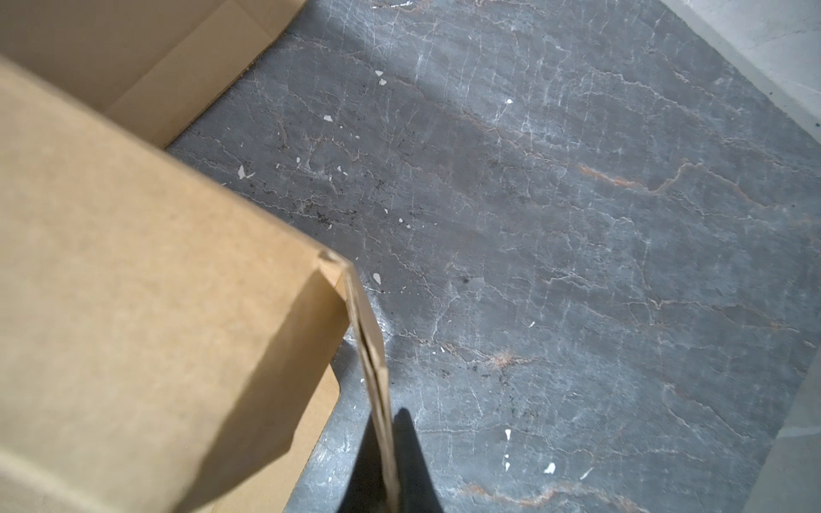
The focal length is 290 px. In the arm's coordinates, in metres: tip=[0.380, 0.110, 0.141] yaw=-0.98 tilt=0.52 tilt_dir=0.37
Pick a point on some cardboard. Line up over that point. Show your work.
Cardboard: at (146, 59)
Going straight down, the gripper lands at: (368, 334)
Offset right in the image ≈ -0.161 m
Offset up in the image ≈ 0.190 m
Image right, in the arm's axes = (cos(yaw), sin(yaw)) = (cos(-0.98), sin(-0.98)) = (0.557, -0.830)
Image up, in the arm's axes = (-sin(yaw), cos(yaw)) = (0.830, 0.557)
Move = offset right × image right + offset up × image up = -0.161 × (0.557, -0.830) + 0.190 × (0.830, 0.557) = (0.068, 0.239) m
New position = tip + move = (0.380, 0.110) + (0.068, 0.239) = (0.448, 0.349) m
Length of the move = √(0.068² + 0.239²) = 0.248 m
Already lined up (within 0.02 m)? 0.248 ≥ 0.02, so no
